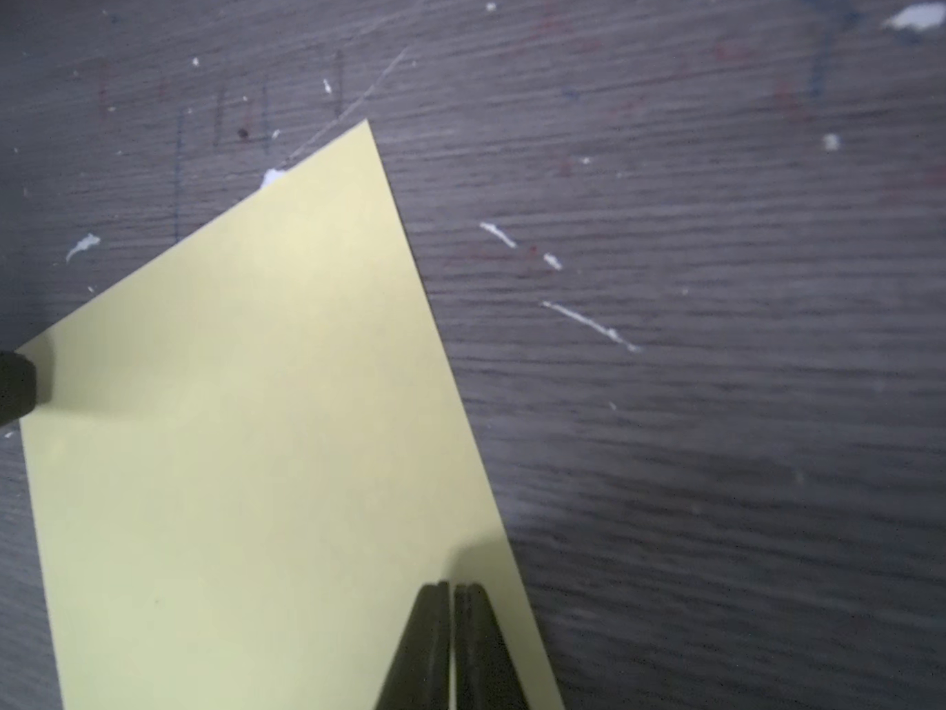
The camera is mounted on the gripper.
> how should the end effector move to reach the paper seen at (257, 472), relative to itself
(Unit: inches)
left 2.1; up 0.4; forward 1.0
